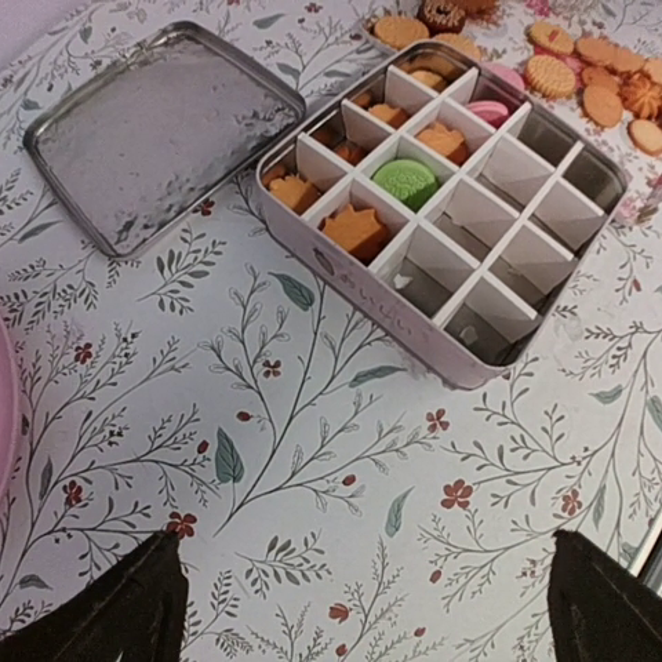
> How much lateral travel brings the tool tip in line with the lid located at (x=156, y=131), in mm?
Left 161 mm.
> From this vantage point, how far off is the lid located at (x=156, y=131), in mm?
316 mm.
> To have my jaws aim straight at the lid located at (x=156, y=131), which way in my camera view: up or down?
Up.
